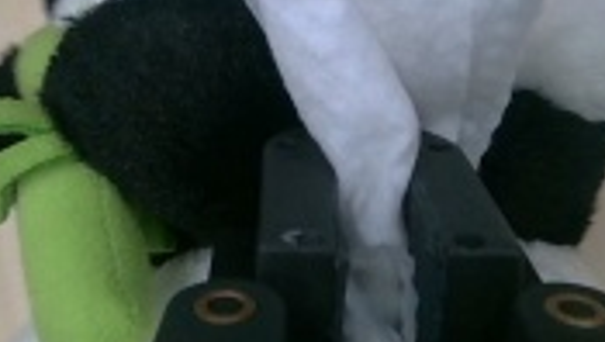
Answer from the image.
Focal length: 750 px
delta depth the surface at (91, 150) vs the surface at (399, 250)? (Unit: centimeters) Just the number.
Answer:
2
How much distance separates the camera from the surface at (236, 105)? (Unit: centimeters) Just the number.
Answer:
11
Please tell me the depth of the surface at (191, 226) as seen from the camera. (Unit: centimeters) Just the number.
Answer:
11
